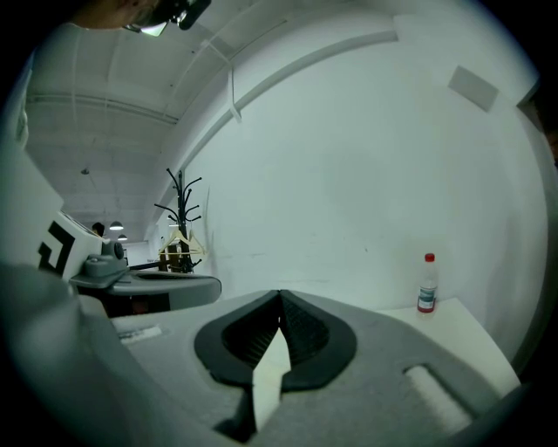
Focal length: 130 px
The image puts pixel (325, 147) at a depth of 535 mm.
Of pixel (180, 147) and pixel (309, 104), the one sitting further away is pixel (180, 147).
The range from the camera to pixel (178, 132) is 1738 mm.
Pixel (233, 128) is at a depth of 910 mm.
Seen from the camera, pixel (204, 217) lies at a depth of 1129 mm.
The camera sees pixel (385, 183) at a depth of 410 mm.
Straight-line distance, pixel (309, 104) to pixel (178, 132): 2466 mm.
